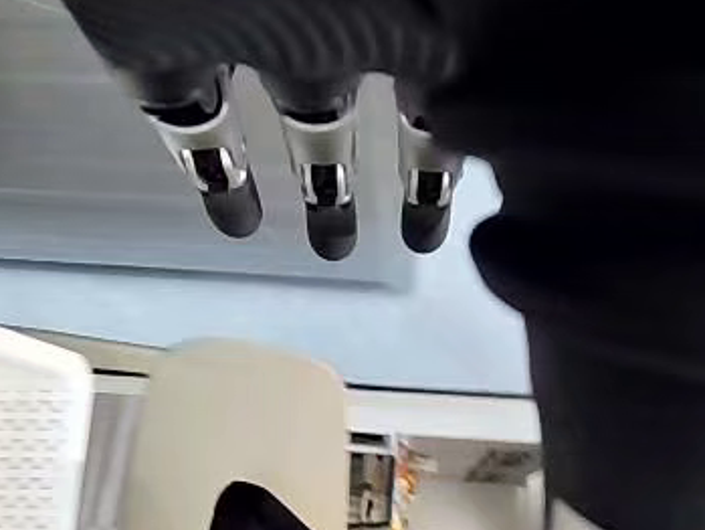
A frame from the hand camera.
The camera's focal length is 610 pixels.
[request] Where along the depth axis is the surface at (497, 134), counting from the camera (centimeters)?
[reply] about 6.0 cm
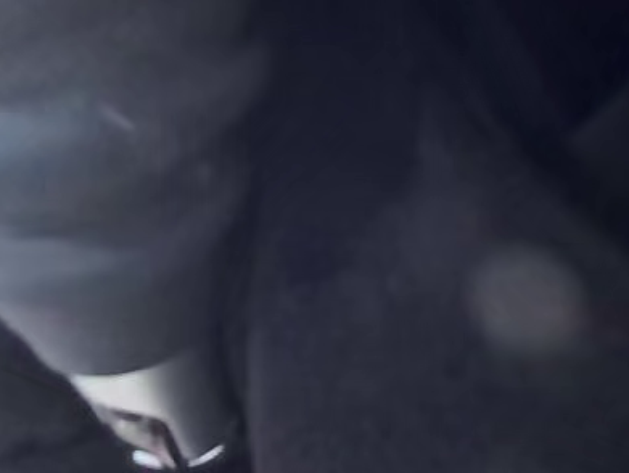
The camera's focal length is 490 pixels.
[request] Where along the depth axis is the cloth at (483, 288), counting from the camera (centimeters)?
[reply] about 5.8 cm
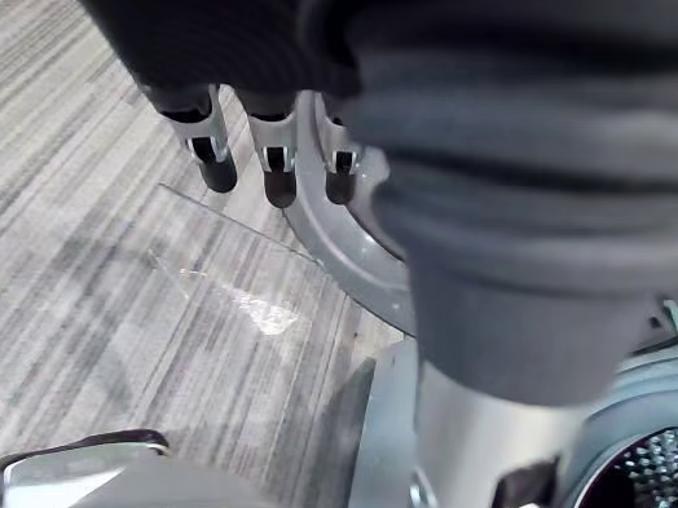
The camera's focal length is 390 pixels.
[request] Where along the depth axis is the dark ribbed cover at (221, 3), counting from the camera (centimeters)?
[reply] about 6.0 cm
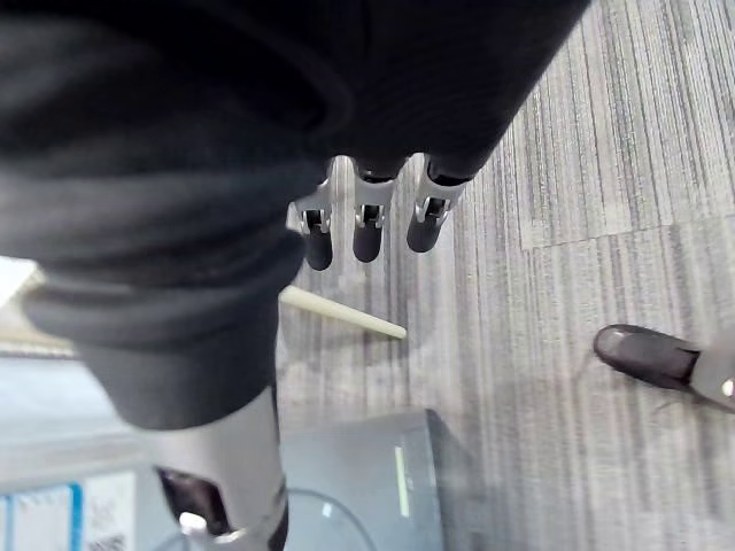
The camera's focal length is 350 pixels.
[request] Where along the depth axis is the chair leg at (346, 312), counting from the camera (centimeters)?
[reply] about 54.0 cm
